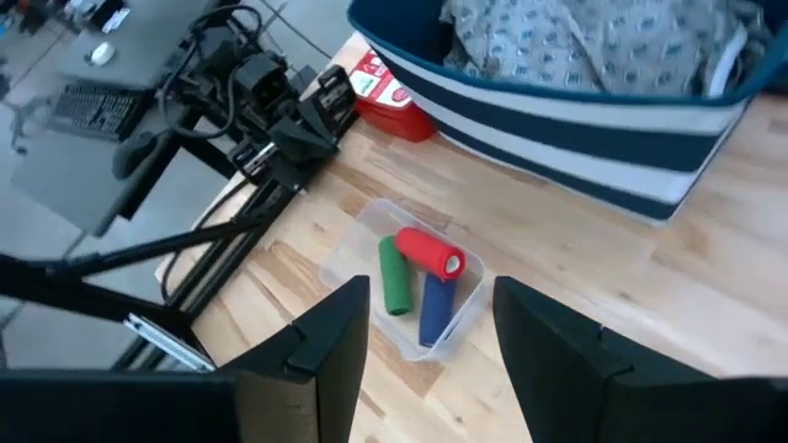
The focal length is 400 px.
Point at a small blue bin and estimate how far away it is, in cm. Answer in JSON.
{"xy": [624, 148], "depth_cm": 33.2}
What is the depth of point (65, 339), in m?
2.333
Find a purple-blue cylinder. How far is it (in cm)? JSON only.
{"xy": [438, 289], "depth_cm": 49.7}
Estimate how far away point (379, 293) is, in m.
0.574
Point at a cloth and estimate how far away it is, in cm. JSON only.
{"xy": [617, 47], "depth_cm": 42.6}
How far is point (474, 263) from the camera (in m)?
0.536
